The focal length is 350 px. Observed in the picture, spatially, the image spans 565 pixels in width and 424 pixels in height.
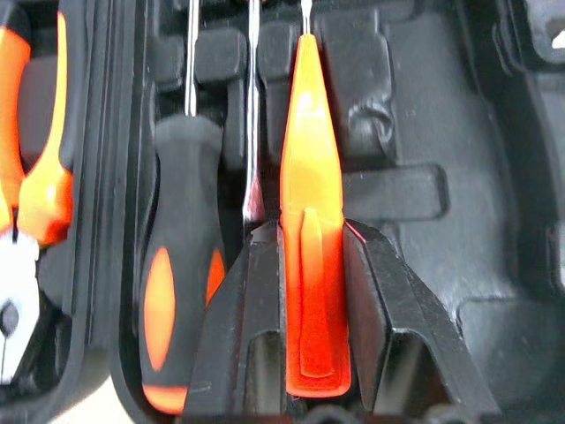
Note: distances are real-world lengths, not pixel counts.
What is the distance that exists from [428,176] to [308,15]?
6.6 centimetres

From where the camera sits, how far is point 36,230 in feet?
0.371

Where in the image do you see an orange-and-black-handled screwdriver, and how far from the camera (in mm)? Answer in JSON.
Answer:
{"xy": [176, 283], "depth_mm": 97}

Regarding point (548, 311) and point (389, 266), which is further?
point (548, 311)

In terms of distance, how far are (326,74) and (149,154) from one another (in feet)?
0.203

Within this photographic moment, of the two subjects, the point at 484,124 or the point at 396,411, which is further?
the point at 484,124

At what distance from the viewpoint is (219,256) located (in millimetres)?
101

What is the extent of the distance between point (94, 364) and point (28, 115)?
9.7 centimetres

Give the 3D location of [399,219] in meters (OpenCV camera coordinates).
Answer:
(0.036, 0.002, 0.107)

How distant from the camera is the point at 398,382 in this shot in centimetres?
6.3

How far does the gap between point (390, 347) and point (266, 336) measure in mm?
22

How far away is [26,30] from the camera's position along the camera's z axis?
5.54 inches

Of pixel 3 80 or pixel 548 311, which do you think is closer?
pixel 548 311

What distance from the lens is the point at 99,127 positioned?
0.371 ft

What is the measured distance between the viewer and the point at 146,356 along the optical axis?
0.313ft

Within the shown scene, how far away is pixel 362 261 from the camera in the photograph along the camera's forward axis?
74 mm

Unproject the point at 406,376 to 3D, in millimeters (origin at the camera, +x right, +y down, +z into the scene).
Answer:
(22, 29, 62)

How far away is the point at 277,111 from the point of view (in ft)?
0.361
